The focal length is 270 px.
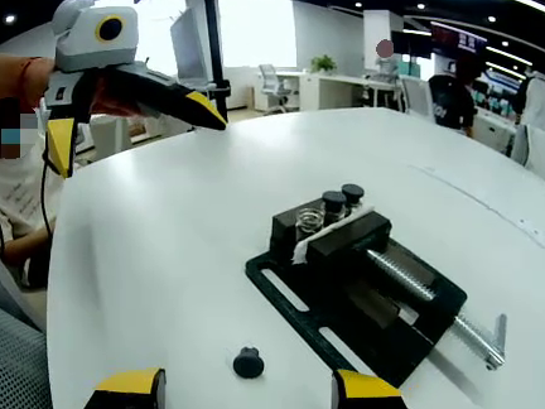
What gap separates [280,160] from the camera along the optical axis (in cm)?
43.5

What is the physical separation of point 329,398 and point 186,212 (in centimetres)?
24.5

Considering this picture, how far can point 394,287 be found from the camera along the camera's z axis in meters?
0.166

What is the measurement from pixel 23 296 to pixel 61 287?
0.107 m

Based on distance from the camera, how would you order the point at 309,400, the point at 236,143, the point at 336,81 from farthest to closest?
the point at 336,81, the point at 236,143, the point at 309,400

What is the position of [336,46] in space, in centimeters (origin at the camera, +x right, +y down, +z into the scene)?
(145.9, -346.8, 498.4)

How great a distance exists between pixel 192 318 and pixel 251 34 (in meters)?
5.240

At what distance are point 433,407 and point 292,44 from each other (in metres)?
5.632

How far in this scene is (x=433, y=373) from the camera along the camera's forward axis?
0.129 meters

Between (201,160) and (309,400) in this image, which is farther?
(201,160)

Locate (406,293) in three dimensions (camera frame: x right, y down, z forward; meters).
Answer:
(0.093, 0.056, 0.158)

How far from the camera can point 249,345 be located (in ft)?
0.506

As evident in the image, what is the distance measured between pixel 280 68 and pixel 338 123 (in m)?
4.789

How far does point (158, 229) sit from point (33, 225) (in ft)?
2.371

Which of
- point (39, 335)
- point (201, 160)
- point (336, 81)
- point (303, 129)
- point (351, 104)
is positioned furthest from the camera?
point (351, 104)

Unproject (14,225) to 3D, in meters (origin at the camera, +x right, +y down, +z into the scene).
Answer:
(-0.808, 0.027, 0.550)

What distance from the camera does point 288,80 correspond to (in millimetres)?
4397

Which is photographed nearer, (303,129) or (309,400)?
(309,400)

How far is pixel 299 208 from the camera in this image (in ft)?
0.720

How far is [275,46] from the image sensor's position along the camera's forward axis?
454.7cm

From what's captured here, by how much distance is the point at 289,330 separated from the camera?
0.542 feet

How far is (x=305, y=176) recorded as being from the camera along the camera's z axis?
1.256 ft

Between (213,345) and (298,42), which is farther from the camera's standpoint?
(298,42)
